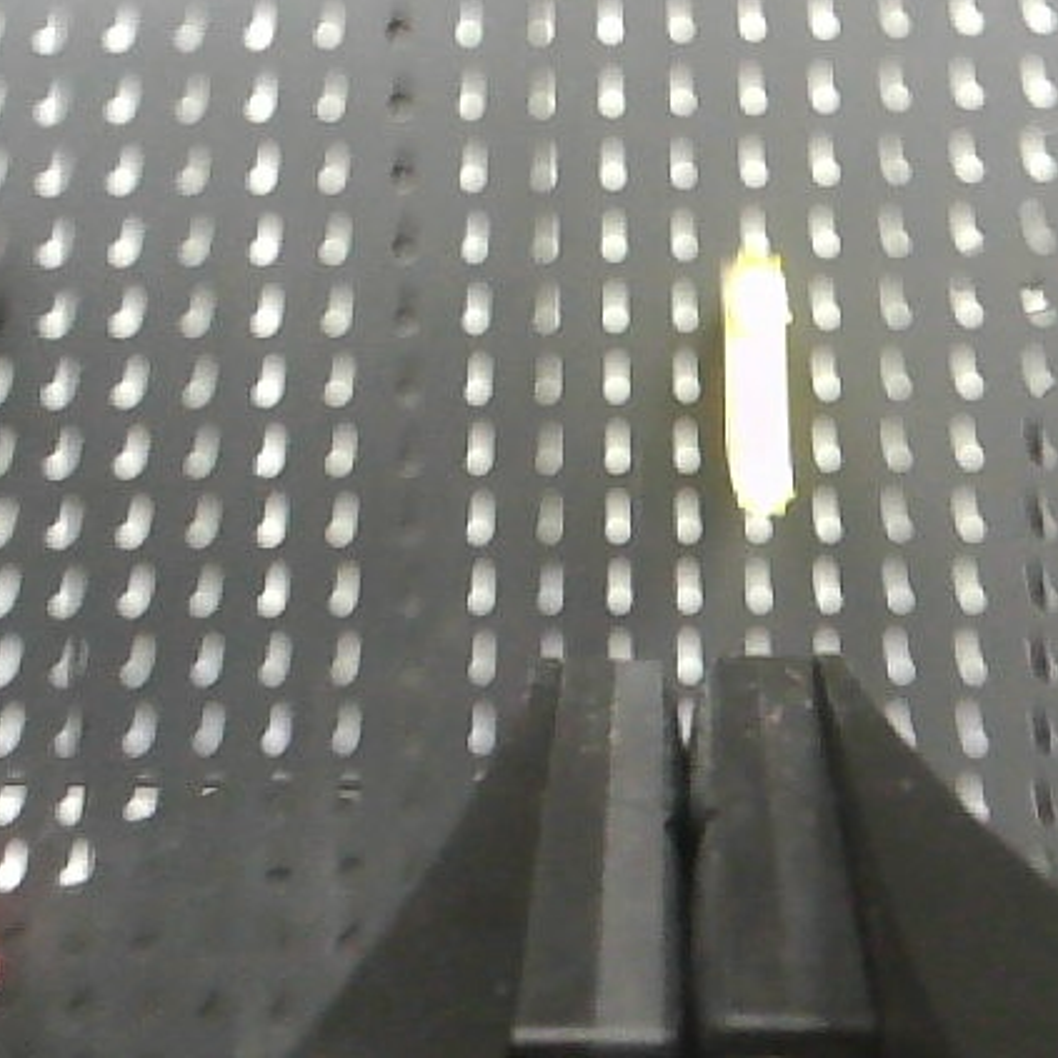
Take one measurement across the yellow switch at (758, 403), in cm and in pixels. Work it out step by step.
Physical size ~ 6.1 cm
Opposite edges: (753, 253), (762, 518)
Apparent size = sqrt((762 - 753)**2 + (518 - 253)**2) = 265 px
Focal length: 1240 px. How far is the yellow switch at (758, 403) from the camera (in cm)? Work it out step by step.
Distance from the camera = focal length * physical size / apparent size = 1240 * 6.1 / 265 = 28.5 cm
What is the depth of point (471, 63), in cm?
28.2
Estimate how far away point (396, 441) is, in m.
0.282
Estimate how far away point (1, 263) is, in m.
0.287
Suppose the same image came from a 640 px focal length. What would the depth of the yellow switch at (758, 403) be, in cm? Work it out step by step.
Distance from the camera = focal length * physical size / apparent size = 640 * 6.1 / 265 = 14.7 cm
